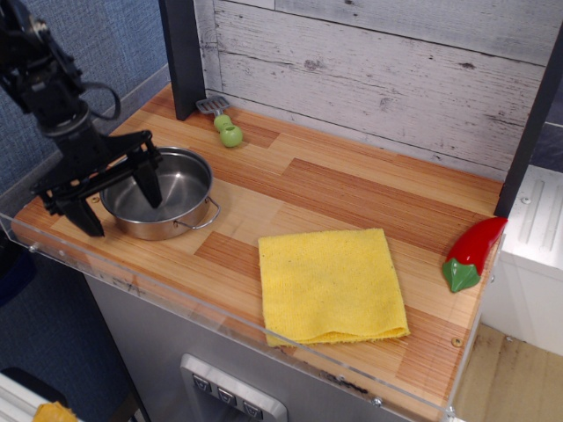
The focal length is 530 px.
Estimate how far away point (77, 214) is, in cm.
43.4
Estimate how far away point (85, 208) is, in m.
0.449
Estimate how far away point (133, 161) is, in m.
0.443
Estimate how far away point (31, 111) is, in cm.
38.4
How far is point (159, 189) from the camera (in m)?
0.461
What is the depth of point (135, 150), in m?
0.440
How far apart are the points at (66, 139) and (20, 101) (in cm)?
3.9
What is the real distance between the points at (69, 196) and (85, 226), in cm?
2.9
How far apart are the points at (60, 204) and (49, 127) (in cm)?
6.8
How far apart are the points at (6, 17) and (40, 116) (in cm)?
8.0
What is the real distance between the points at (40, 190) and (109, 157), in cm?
5.8
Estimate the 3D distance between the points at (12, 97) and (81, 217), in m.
0.112
